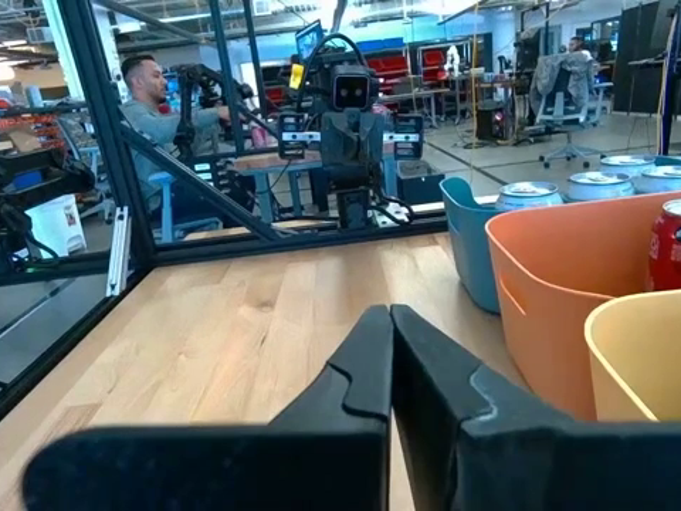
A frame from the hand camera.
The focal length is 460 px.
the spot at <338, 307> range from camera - 21 in
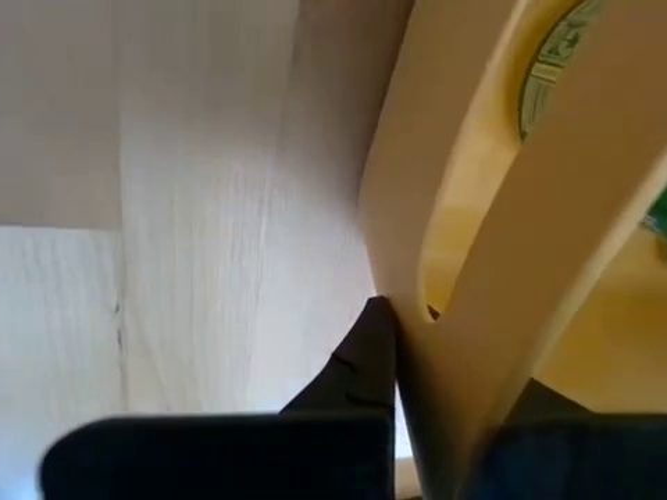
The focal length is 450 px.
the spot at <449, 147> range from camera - 4 in
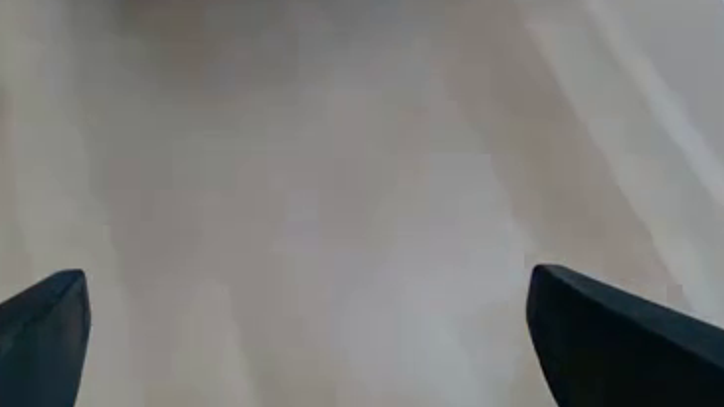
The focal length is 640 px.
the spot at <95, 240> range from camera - 12 in
